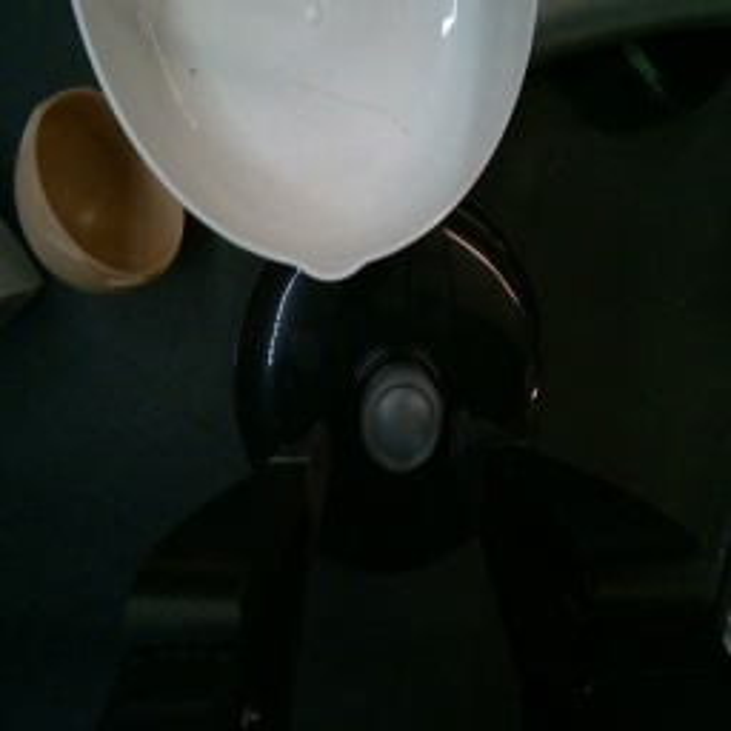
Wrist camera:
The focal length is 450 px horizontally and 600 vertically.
farther from lens, the spot at pixel 543,241 or the small wooden bowl at 87,189 = The spot at pixel 543,241
the spot at pixel 181,324 z distance from camera = 0.159 m
the pot lid at 395,418 distance from viewpoint = 0.142 m
3D distance between the pot lid at 395,418 and the small wooden bowl at 87,189 = 0.105 m
